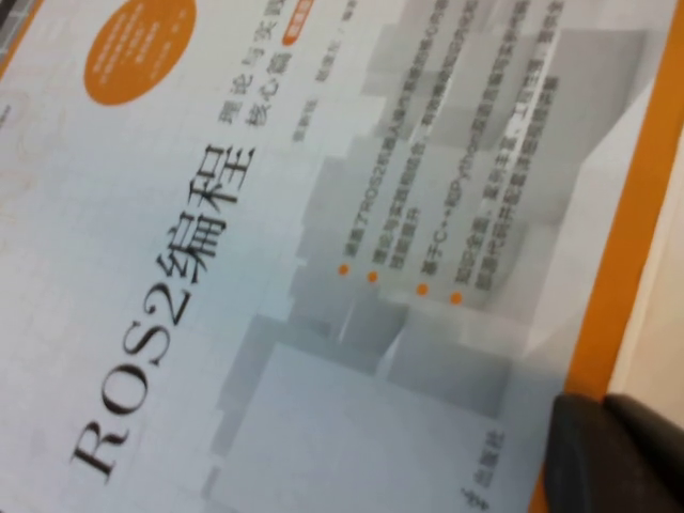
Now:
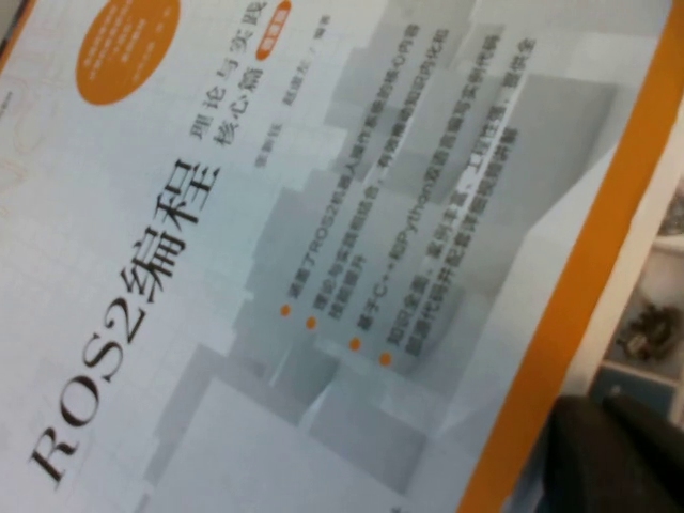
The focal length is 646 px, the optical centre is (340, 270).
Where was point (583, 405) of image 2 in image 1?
on the gripper
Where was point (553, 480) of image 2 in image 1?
on the gripper
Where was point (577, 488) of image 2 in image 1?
on the gripper
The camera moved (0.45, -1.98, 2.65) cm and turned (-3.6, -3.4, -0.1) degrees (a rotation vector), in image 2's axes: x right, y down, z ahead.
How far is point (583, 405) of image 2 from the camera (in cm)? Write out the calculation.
Match in image 1: it moves with the camera, so can't triangulate
Estimated depth: about 10.9 cm
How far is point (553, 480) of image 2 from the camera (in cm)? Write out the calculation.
Match in image 1: it moves with the camera, so can't triangulate
Estimated depth: about 11.1 cm
